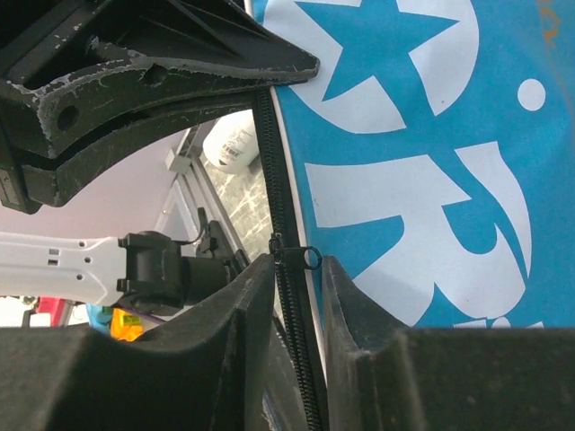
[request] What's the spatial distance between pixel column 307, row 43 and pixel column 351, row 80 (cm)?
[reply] 2.7 cm
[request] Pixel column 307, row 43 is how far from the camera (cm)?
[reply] 17.7 cm
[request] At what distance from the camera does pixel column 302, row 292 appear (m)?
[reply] 0.144 m
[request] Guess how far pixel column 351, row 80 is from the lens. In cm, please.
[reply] 17.4 cm
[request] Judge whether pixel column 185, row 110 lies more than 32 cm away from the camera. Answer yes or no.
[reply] No
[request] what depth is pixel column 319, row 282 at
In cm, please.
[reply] 14.5 cm
